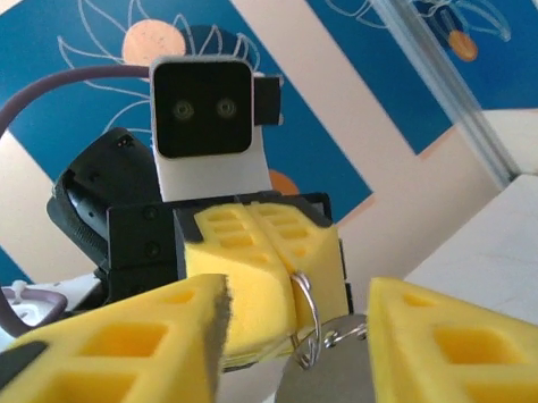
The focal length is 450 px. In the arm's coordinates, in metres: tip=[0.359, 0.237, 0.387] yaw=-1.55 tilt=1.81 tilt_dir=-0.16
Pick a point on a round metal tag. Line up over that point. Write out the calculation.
Round metal tag: at (329, 385)
Spot straight below the gripper: below the image
Gap right in the image ≈ -0.013 m
Gap up in the image ≈ 0.014 m
Image right, in the arm's axes = (cos(yaw), sin(yaw)) = (cos(-1.55), sin(-1.55)) = (0.021, -1.000)
Image up, in the arm's axes = (-sin(yaw), cos(yaw)) = (1.000, 0.021)
Move = gap right × image right + gap up × image up = -0.013 × (0.021, -1.000) + 0.014 × (1.000, 0.021) = (0.014, 0.013) m
New position = tip + move = (0.359, 0.237) + (0.014, 0.013) = (0.373, 0.250) m
Length of the move = √(0.014² + 0.013²) = 0.019 m
Already lined up (within 0.02 m)? 0.019 < 0.02, so yes
